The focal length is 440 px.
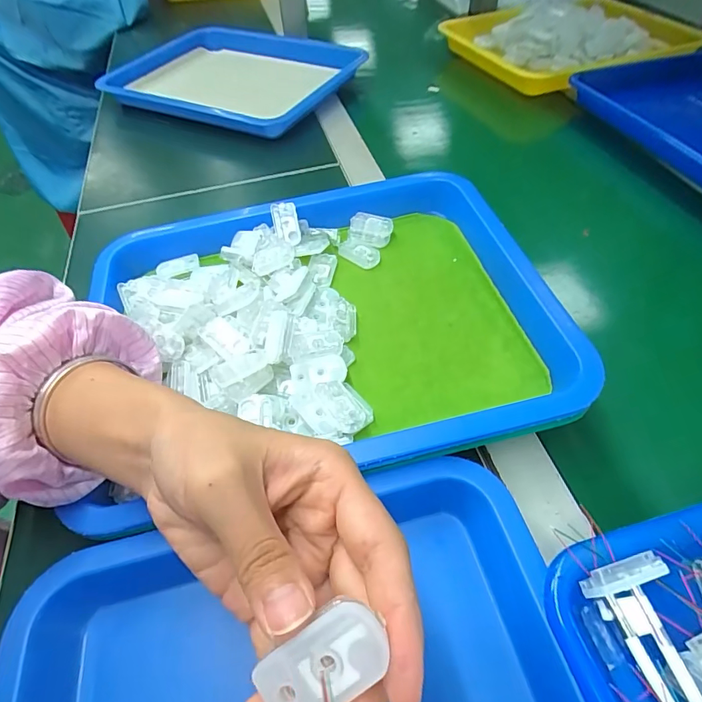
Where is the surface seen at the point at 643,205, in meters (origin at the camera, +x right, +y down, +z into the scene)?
(0.474, -0.237, 0.708)

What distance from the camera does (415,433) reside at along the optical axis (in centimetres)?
24.9

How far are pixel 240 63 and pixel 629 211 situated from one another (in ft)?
2.292

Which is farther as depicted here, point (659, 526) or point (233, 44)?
point (233, 44)

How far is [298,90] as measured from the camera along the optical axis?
759 millimetres

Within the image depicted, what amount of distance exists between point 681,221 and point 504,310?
1.871 ft

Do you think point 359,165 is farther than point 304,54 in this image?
No

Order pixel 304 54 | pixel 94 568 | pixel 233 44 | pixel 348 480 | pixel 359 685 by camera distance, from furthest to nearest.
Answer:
pixel 233 44 > pixel 304 54 > pixel 94 568 > pixel 348 480 > pixel 359 685

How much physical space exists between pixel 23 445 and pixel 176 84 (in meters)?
0.745

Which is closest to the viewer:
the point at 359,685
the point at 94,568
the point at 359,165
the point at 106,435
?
the point at 359,685

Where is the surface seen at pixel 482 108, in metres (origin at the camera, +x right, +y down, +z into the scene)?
(0.210, -0.389, 0.699)

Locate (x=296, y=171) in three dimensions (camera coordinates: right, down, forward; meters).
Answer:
(-0.063, -0.209, 0.507)

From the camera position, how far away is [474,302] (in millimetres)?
334

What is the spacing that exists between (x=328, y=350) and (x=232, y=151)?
0.417m

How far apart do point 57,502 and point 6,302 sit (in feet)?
0.391

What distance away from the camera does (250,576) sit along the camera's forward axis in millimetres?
134

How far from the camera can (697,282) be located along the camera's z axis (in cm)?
73.8

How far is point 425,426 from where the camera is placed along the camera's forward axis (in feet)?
0.820

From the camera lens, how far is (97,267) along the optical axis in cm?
37.3

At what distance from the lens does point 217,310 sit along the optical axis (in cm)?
33.2

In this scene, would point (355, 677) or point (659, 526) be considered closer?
point (355, 677)

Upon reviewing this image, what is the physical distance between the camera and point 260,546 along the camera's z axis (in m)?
0.137

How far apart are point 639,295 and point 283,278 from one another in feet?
2.498
